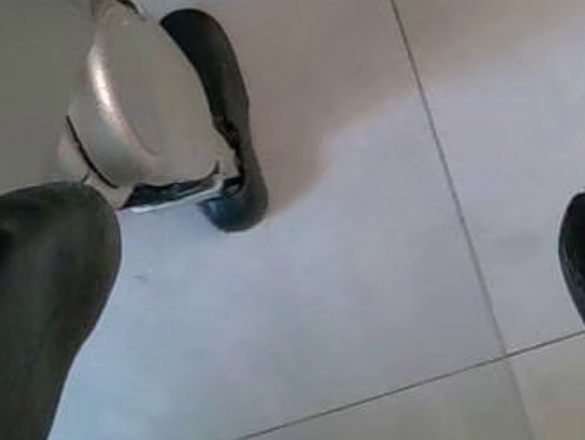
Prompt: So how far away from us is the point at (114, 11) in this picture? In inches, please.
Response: 10.4 in

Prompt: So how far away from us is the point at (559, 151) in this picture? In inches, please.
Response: 22.5 in

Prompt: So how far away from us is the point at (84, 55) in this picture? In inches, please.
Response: 9.0 in

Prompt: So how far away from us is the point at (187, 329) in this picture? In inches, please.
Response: 24.6 in

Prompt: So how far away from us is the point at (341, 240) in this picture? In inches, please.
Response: 23.8 in

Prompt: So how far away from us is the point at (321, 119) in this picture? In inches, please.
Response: 23.1 in

